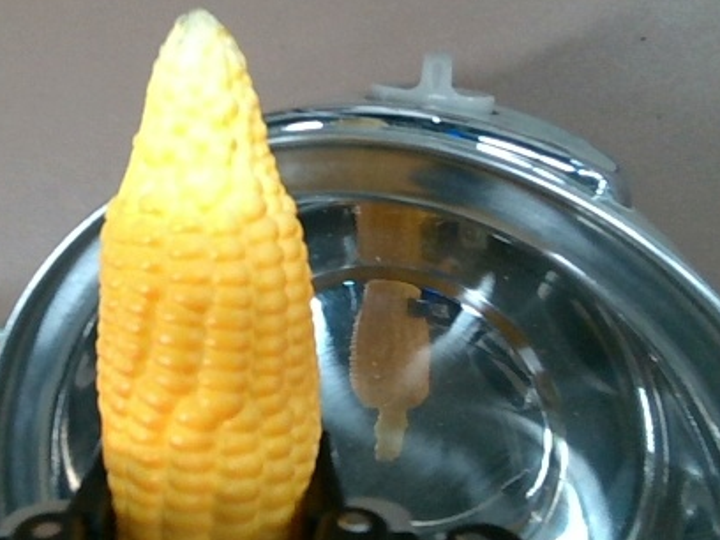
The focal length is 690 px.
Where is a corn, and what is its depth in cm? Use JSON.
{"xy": [210, 415], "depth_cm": 12.1}
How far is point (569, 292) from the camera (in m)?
0.173
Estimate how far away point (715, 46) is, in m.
0.263
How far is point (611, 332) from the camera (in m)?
0.172
